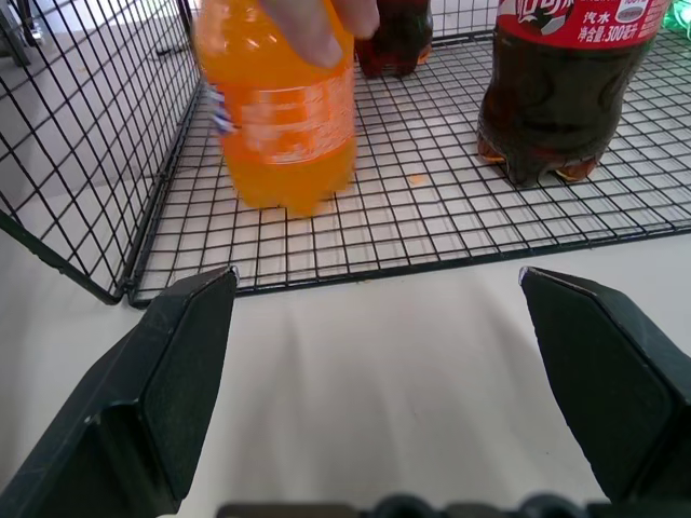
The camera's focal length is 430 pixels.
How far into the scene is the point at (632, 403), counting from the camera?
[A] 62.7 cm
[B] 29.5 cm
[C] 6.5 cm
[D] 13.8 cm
C
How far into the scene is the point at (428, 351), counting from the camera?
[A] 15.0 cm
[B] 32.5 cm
A
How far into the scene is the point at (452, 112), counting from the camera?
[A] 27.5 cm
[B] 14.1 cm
A
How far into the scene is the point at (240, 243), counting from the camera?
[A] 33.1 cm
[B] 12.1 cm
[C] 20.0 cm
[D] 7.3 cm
C
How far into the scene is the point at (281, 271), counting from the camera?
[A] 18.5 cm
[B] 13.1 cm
A
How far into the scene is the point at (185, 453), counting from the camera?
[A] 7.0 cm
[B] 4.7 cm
A
